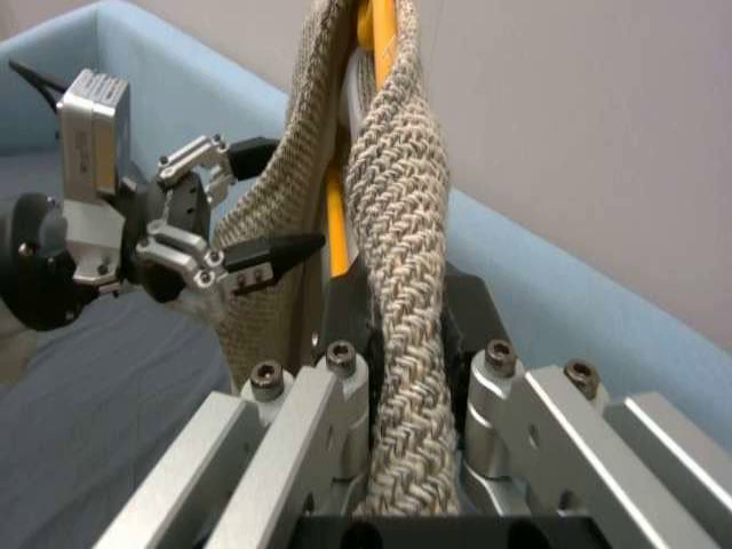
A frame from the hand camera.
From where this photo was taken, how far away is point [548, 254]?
610 mm
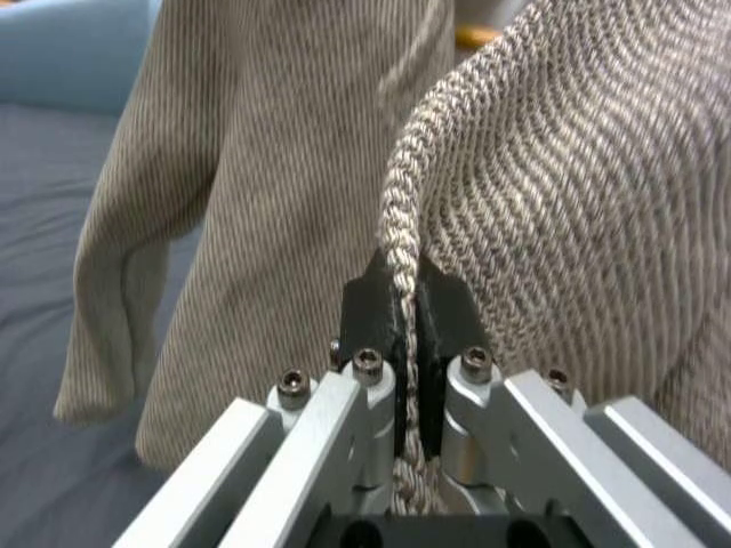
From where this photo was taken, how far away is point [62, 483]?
410 mm
